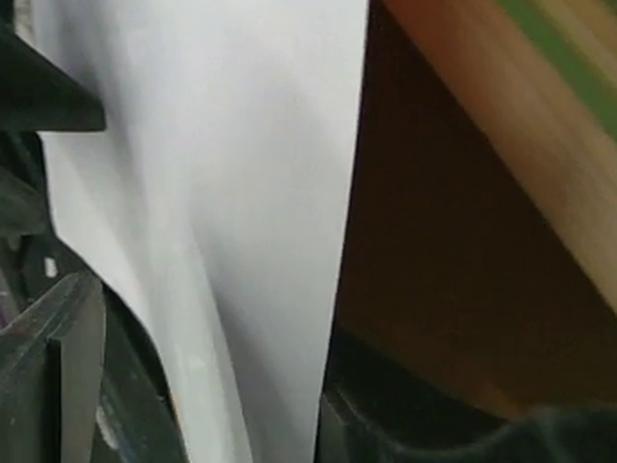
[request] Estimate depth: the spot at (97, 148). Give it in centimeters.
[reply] 28.4 cm
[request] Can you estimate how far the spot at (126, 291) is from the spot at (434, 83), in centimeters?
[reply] 19.5 cm
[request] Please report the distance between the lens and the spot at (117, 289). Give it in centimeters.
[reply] 30.8 cm
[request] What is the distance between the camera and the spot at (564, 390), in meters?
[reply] 0.138 m
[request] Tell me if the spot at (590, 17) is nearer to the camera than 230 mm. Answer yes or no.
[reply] yes
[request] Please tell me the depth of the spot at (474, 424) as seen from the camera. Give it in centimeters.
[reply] 7.4 cm
